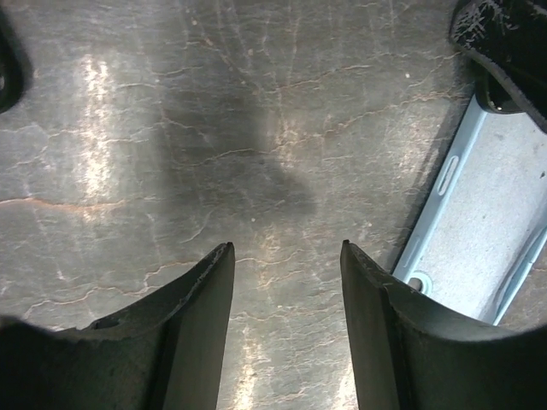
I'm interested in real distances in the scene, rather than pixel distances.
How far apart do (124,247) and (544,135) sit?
0.212 metres

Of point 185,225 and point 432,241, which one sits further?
point 432,241

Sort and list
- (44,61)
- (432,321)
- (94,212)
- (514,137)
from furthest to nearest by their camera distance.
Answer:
(514,137)
(94,212)
(44,61)
(432,321)

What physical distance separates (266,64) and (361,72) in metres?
0.040

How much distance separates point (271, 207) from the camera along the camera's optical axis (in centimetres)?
16.5

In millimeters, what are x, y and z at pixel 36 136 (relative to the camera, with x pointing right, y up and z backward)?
(-85, 25, -136)

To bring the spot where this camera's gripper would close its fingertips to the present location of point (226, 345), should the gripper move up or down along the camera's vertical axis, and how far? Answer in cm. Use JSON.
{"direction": "down", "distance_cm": 5.2}

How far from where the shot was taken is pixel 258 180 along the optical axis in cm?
16.0

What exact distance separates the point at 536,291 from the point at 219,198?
0.211m

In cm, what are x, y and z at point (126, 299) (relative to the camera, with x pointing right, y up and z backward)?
(-6.5, -4.2, -16.6)

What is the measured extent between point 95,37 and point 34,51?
0.020m

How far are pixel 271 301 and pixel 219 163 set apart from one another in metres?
0.074

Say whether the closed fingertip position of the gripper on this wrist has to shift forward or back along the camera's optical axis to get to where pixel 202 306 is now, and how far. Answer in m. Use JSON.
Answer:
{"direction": "back", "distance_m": 0.056}

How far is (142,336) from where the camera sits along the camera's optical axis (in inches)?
2.42

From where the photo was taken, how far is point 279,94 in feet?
0.488

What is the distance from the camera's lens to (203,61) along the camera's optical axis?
139 millimetres

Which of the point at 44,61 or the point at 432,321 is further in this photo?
the point at 44,61

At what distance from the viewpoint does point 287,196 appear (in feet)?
0.542

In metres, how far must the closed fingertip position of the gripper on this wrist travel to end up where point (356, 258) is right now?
0.037

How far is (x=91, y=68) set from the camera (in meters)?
0.132

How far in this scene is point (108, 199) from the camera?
14.9 centimetres

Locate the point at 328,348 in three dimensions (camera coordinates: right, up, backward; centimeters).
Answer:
(3.1, -8.0, -20.3)

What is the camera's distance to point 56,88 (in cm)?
13.2

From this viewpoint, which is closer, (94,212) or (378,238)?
(94,212)

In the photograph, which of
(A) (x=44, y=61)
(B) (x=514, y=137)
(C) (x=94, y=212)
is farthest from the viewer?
(B) (x=514, y=137)

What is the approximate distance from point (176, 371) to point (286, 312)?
120 mm

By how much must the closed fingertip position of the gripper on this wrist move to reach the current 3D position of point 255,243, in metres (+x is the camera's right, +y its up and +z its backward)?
(-0.014, 0.001, -0.021)
